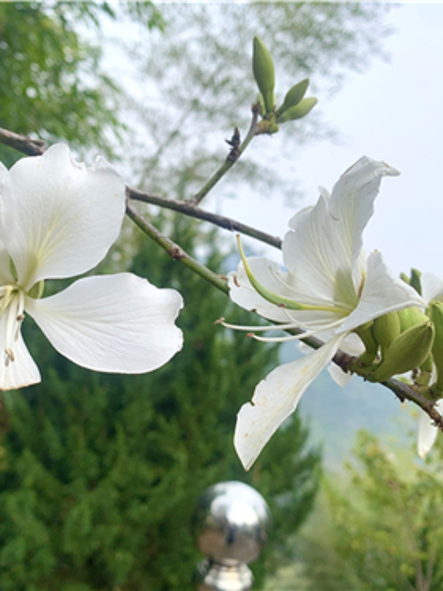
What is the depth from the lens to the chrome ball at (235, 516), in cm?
81.2
